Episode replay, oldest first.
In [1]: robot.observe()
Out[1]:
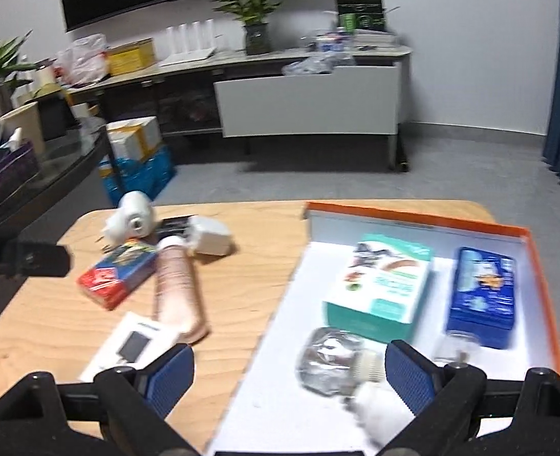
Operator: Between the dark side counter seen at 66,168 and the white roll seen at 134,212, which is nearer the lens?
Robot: white roll
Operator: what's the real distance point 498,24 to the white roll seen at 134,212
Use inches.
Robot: 65.2
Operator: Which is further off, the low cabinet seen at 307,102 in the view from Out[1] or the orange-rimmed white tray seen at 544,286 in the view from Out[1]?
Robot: low cabinet
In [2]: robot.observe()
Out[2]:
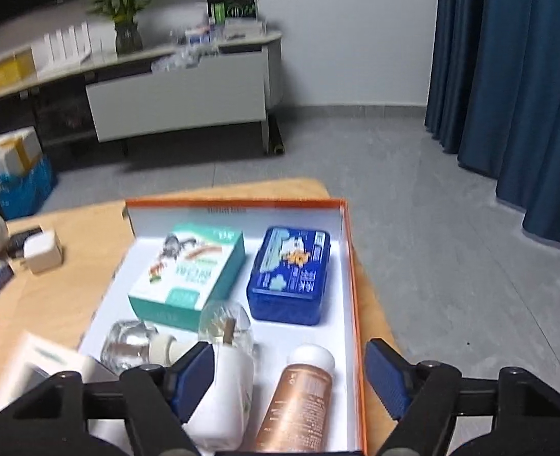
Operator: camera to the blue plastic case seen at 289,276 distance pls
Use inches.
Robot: 12.0
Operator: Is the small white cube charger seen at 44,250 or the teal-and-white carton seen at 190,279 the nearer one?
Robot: teal-and-white carton
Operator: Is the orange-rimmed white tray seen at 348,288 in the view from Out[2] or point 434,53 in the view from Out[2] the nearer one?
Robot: orange-rimmed white tray seen at 348,288 in the view from Out[2]
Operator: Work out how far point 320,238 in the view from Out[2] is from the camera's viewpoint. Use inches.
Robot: 13.4
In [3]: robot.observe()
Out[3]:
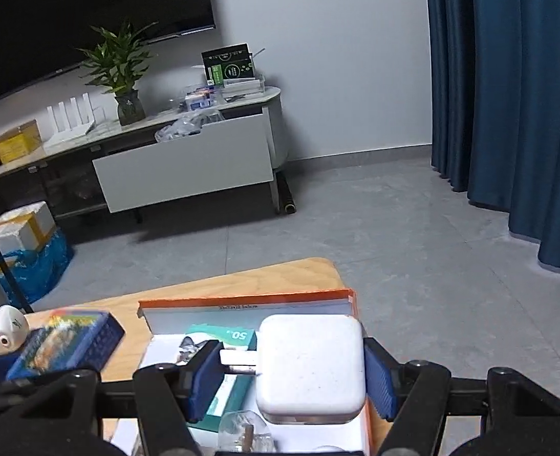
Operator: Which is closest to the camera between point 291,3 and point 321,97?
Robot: point 291,3
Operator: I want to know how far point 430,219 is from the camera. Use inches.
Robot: 52.1
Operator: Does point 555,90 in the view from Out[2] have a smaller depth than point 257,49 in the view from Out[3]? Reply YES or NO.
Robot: YES
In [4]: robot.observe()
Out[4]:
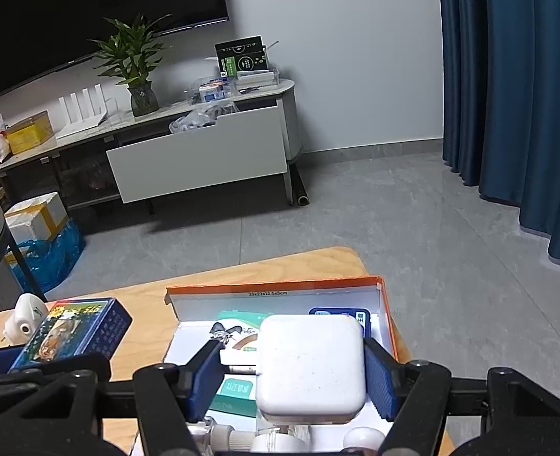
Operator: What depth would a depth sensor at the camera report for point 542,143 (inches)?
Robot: 38.1
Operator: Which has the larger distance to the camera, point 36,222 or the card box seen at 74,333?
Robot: point 36,222
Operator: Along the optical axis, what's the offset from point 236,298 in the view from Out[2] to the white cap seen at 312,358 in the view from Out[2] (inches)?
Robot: -3.3
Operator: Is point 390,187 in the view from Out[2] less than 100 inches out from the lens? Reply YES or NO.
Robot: YES
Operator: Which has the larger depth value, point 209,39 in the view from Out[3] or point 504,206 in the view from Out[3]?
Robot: point 209,39 in the view from Out[3]
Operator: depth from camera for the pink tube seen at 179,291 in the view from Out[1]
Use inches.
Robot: 13.7
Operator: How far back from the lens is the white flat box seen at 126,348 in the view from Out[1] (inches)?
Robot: 11.0
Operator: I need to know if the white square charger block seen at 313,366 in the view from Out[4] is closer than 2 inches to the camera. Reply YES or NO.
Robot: NO
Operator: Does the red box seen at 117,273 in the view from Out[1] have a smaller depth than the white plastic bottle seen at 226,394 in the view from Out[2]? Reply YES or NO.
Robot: NO
